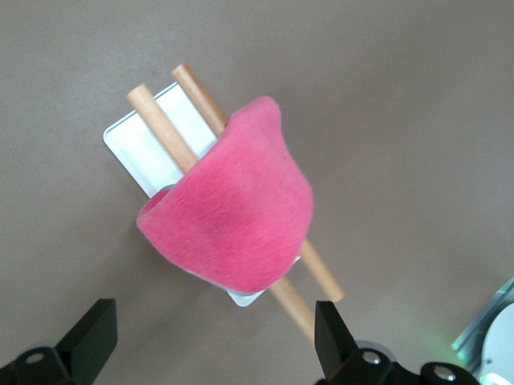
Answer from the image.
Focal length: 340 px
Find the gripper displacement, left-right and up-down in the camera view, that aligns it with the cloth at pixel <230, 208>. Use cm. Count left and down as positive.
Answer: [-0.5, -3.9]
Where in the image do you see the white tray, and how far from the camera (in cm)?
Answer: <136, 146>, 33.3 cm
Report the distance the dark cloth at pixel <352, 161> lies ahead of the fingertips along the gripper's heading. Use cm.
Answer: not in the image
